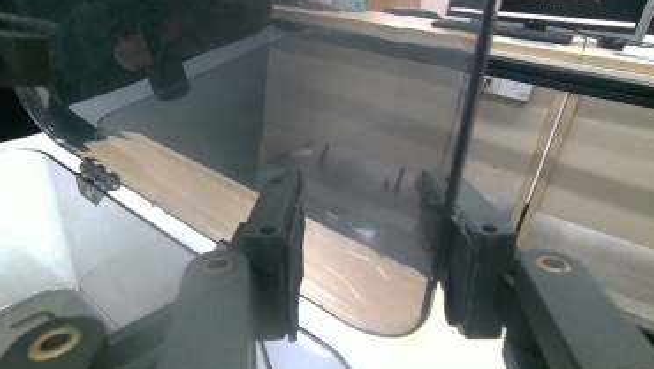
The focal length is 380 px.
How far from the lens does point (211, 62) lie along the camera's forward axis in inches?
4.91

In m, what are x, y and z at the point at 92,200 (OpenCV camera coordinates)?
(-0.119, 0.008, 0.194)

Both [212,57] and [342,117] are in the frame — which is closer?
[342,117]

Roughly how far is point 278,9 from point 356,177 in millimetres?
45

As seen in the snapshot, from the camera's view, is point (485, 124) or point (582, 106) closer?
point (582, 106)

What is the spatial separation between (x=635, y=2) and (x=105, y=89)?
1507mm

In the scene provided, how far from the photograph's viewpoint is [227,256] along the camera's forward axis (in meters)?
0.072

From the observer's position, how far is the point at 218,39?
0.117 metres

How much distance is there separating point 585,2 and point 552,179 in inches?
23.35

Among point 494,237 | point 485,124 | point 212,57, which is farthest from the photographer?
point 485,124

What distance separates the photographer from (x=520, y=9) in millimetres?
1342

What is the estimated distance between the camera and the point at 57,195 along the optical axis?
0.220 meters

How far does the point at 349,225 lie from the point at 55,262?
234 mm

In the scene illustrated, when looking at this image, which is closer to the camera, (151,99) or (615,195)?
(151,99)

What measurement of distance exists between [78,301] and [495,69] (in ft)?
2.751

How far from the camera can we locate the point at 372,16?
0.253ft

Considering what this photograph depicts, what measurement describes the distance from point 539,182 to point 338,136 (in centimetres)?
128.1

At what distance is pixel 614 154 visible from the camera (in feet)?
3.457

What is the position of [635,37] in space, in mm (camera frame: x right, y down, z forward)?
(957, -455, 1167)

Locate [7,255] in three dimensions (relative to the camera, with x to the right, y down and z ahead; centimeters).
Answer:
(-18.5, 4.1, 22.2)

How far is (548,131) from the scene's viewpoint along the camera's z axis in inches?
43.98

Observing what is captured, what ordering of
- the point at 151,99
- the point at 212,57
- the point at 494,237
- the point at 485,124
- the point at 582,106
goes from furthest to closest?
1. the point at 485,124
2. the point at 582,106
3. the point at 151,99
4. the point at 212,57
5. the point at 494,237

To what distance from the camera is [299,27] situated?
0.090 m
